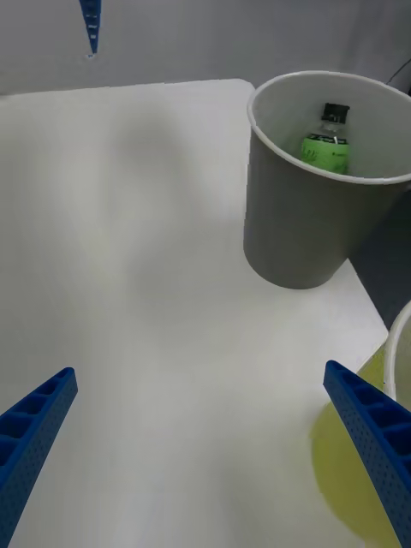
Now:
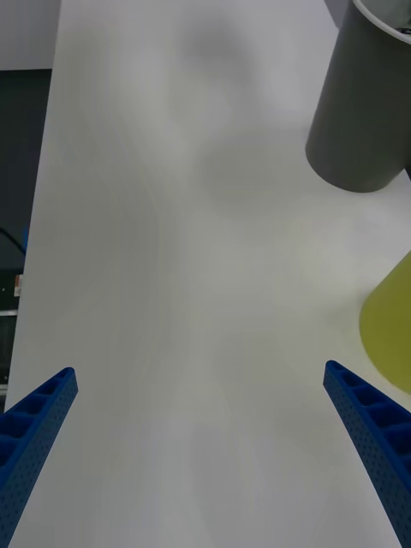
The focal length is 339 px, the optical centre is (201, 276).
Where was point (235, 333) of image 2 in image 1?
[169, 483]
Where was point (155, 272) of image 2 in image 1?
[79, 413]
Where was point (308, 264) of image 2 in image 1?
[251, 382]
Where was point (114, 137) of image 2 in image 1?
[41, 252]
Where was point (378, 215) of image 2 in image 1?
[323, 313]
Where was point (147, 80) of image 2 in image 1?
[80, 185]
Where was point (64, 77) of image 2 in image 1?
out of view
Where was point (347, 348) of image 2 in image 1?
[300, 488]
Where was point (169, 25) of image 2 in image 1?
[104, 126]
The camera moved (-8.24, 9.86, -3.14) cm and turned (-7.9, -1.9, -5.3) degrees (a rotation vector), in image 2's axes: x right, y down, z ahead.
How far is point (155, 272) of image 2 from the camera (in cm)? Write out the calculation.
Match in image 1: (79, 413)
Lens distortion: small
Corrected for the turn = (79, 413) rotated by (7.9, 1.9, 5.3) degrees = (87, 350)
Shift in y = 350 - 272 = 78 px
Pixels from centre = 350 - 276 = 74 px
Depth = (focal length · move down - pixels from centre · move ahead) / shift = (339 · 9.86 - 74 · (-3.14)) / 78 = (3342.54 - (-232.36)) / 78 = 3574.9 / 78 = 45.8 cm
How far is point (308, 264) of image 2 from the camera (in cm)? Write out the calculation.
Match in image 1: (251, 382)
Lens distortion: small
Corrected for the turn = (251, 382) rotated by (7.9, 1.9, 5.3) degrees = (253, 337)
Shift in y = 337 - 264 = 73 px
Pixels from centre = 337 - 276 = 61 px
Depth = (focal length · move down - pixels from centre · move ahead) / shift = (339 · 9.86 - 61 · (-3.14)) / 73 = (3342.54 - (-191.54)) / 73 = 3534.08 / 73 = 48.4 cm
